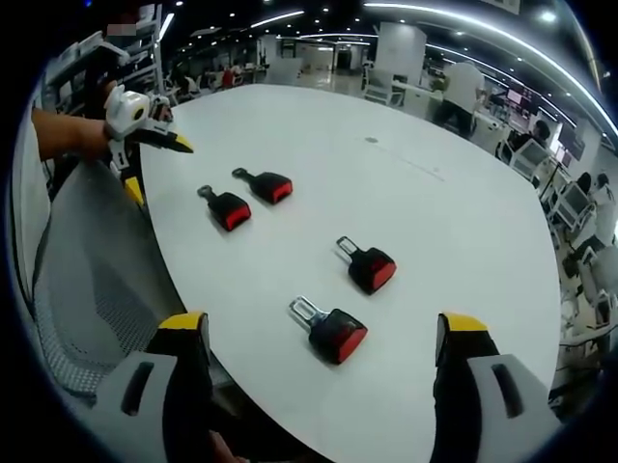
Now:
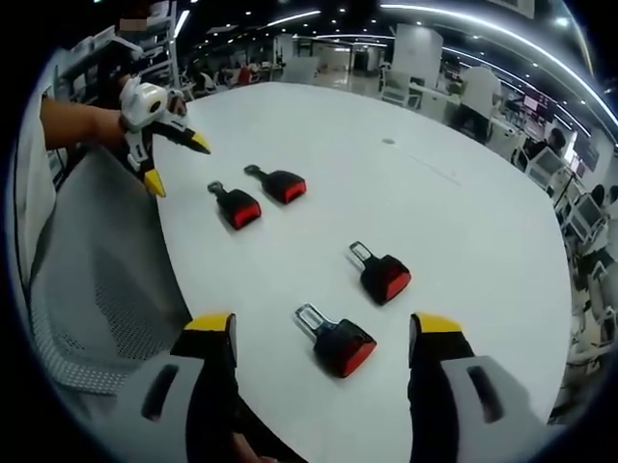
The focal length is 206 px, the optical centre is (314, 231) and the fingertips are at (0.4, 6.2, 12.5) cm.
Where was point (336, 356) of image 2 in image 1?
[330, 344]
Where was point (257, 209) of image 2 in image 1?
[247, 211]
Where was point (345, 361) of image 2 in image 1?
[338, 348]
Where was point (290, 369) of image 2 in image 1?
[286, 359]
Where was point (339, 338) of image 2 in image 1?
[331, 326]
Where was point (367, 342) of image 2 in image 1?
[358, 329]
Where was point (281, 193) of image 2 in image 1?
[269, 194]
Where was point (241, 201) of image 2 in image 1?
[232, 203]
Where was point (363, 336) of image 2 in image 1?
[354, 323]
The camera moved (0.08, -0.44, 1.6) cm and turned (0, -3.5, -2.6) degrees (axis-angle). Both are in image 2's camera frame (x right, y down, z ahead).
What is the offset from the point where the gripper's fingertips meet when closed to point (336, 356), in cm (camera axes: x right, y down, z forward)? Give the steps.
Same point in image 1: (330, 344)
Lens distortion: too large to triangulate
Estimated depth ≈ 16.9 cm
Right of the camera ≈ 2.1 cm
Down from the camera ≈ 12.0 cm
From the fingertips = (right, down, depth) - fingertips = (2.1, 12.0, 16.9) - (0.4, 6.2, 12.5) = (1.7, 5.8, 4.4) cm
If I closed now, would that point be between the fingertips? no
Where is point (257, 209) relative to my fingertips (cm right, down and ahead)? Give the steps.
Same point in image 1: (247, 211)
Lens distortion: small
Corrected for the turn = (247, 211) rotated by (0, 3.5, 2.6) degrees = (262, 209)
Disparity in x = 262 - 257 = 5 px, too small to triangulate
Estimated depth ≈ 31.4 cm
Right of the camera ≈ -9.1 cm
Down from the camera ≈ -3.5 cm
From the fingertips = (right, down, depth) - fingertips = (-9.1, -3.5, 31.4) - (0.4, 6.2, 12.5) = (-9.5, -9.7, 18.9) cm
If I closed now, would that point be between the fingertips? no
